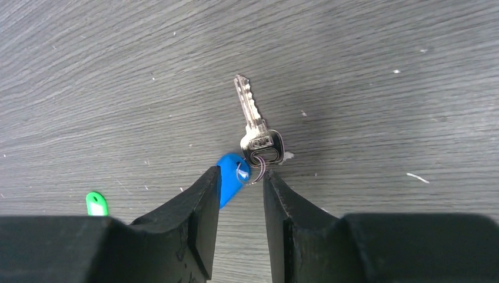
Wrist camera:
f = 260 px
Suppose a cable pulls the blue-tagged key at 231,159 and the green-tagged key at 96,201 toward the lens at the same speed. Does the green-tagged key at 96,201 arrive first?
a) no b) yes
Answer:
a
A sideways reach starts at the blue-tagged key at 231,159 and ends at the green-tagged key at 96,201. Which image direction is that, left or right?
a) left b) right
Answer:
a
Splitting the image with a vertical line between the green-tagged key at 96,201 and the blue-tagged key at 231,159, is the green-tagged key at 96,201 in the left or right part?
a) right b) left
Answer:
b
